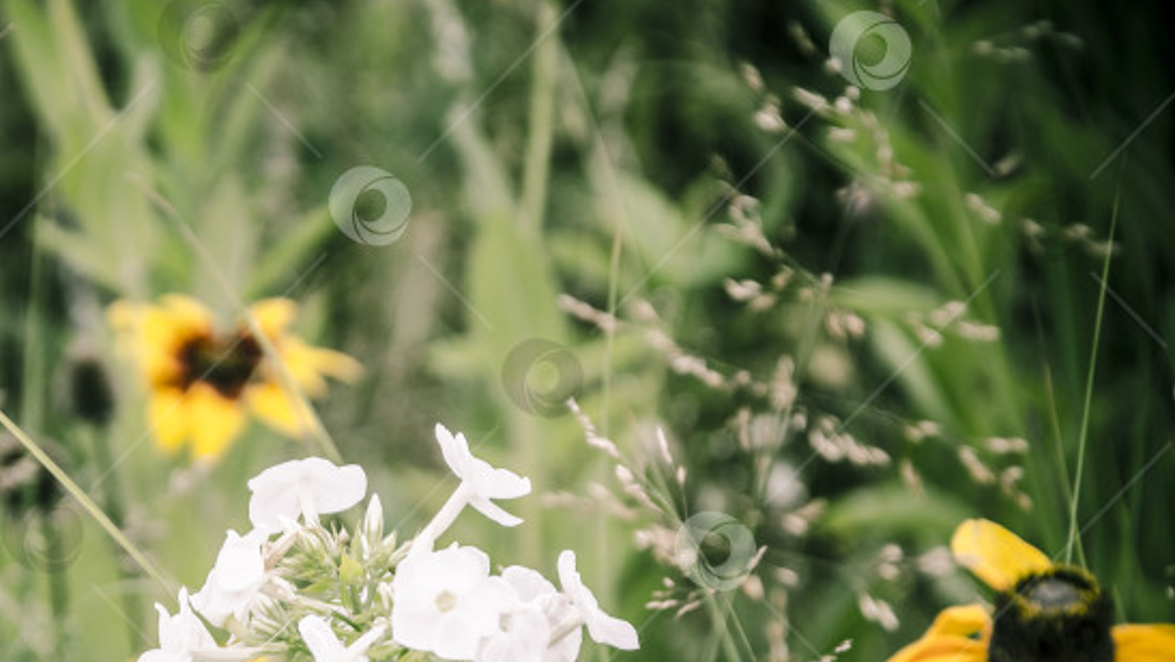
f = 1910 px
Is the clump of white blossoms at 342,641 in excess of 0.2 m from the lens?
Yes

